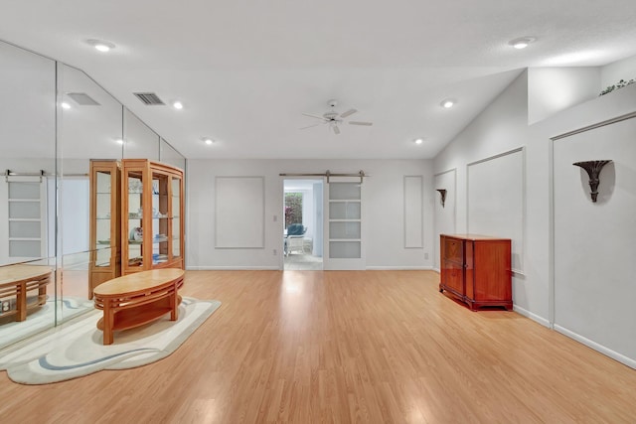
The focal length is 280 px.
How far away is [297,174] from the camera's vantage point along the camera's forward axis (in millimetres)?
6184

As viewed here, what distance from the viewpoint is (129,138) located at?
4320 millimetres

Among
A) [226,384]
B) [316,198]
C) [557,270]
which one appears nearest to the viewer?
[226,384]

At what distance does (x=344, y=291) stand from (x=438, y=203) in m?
2.85

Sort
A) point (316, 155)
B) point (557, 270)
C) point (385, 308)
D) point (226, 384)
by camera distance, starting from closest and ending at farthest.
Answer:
point (226, 384), point (557, 270), point (385, 308), point (316, 155)

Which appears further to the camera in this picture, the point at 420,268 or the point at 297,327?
the point at 420,268

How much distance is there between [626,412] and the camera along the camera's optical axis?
5.79ft

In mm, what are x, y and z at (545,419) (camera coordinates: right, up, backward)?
(1362, -1245, -1703)

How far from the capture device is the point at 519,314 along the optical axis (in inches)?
137

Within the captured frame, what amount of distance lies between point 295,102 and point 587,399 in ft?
13.6

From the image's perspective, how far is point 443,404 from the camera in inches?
72.3

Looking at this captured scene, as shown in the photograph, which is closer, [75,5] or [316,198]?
[75,5]

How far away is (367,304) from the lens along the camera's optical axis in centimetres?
390

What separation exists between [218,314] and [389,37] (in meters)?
3.49

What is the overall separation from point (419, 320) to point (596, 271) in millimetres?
1696

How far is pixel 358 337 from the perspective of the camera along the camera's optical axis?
2846 mm

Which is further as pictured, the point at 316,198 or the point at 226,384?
the point at 316,198

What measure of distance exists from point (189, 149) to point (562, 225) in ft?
19.6

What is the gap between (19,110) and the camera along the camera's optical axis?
9.24 feet

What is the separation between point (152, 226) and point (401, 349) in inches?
141

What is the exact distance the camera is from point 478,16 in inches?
87.7

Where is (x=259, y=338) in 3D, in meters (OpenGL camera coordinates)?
(-0.58, -1.26, -2.83)

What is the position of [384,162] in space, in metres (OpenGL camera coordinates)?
(1.45, 1.09, -6.23)
